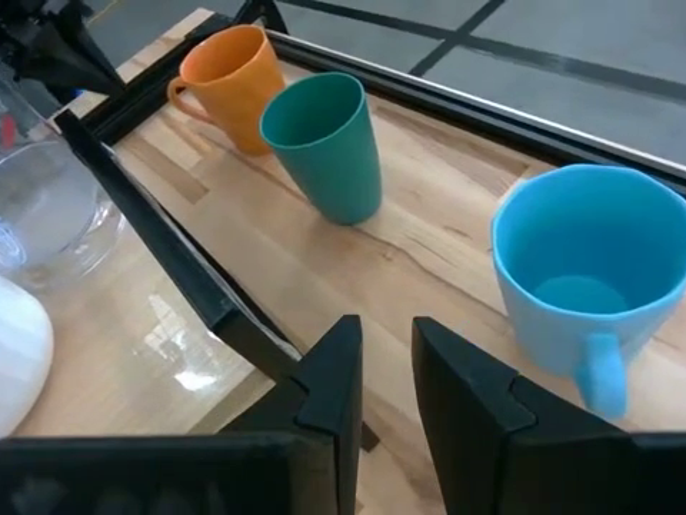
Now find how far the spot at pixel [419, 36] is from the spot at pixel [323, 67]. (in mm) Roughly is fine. approximately 1716 mm
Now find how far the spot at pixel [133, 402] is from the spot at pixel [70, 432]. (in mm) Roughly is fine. approximately 27 mm
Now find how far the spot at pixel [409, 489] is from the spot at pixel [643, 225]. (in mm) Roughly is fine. approximately 189 mm
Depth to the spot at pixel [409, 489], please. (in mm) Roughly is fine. approximately 264 mm
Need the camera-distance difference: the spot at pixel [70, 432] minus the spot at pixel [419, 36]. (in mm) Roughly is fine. approximately -1848 mm
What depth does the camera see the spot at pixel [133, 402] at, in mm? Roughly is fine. approximately 178 mm
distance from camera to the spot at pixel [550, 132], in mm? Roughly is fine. approximately 359 mm
